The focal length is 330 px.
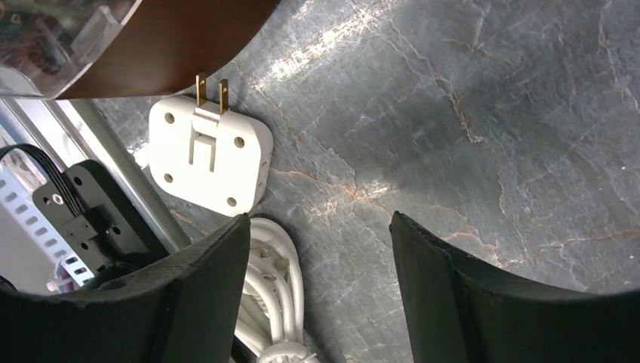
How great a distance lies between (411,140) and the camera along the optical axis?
15.6cm

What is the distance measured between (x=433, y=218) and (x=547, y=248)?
5.7 centimetres

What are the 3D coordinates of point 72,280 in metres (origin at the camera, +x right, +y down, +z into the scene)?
(-0.220, 0.084, 0.282)

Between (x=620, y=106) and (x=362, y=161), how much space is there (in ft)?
0.354

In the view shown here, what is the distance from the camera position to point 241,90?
0.168 m

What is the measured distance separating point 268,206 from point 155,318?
5.01 inches

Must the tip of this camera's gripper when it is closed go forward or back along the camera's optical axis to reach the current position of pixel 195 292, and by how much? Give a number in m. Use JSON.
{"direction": "back", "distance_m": 0.062}

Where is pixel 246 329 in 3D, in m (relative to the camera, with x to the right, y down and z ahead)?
(-0.046, 0.086, 0.191)

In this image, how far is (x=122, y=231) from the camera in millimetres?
225

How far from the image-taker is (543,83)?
133 millimetres

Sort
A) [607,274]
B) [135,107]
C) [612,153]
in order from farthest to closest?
[135,107] → [607,274] → [612,153]

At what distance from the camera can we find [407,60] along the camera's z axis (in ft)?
0.467

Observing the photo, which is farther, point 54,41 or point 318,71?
point 318,71

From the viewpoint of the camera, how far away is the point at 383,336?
213 millimetres

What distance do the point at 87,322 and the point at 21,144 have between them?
0.688 ft

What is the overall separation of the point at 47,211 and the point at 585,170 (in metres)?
0.332

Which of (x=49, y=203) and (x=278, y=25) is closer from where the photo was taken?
(x=278, y=25)

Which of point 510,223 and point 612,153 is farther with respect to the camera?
point 510,223

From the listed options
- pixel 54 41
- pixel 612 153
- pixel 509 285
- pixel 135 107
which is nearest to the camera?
pixel 509 285

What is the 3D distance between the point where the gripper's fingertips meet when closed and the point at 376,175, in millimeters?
40

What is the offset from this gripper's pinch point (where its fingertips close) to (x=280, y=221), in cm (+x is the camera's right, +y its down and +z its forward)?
(-2.5, 0.4, 4.6)

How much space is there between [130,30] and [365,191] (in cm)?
12.1

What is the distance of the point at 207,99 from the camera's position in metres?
0.174

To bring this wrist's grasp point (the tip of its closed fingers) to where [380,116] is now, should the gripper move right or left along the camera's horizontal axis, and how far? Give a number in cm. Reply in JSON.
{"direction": "right", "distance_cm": 2.8}

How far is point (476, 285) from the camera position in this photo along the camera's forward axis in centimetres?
7.3

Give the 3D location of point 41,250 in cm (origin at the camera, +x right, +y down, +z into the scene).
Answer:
(-23.3, 5.6, 26.6)

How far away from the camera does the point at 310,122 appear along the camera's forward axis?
165mm
